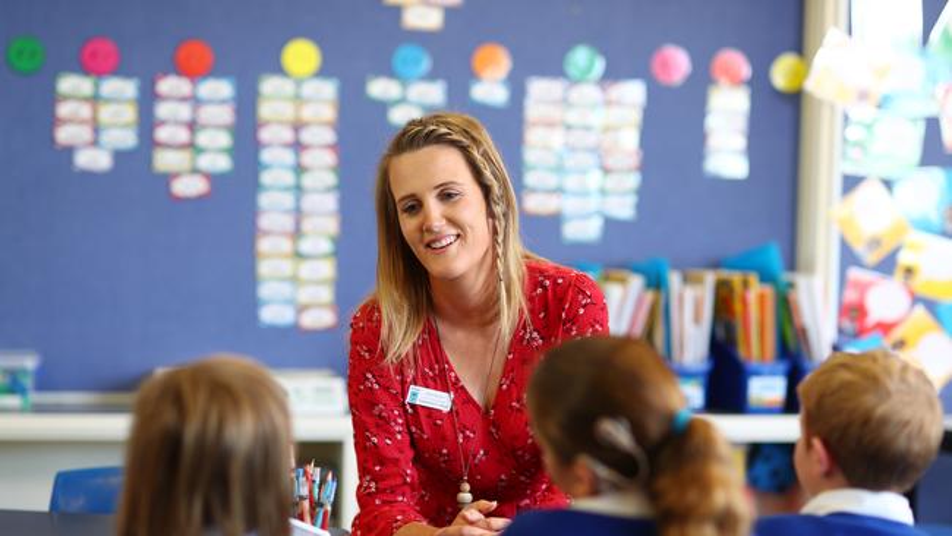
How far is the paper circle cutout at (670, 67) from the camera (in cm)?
730.5
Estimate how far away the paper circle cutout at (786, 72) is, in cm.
739.1
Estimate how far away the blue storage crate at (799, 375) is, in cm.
696.9
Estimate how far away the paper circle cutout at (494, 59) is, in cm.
715.2
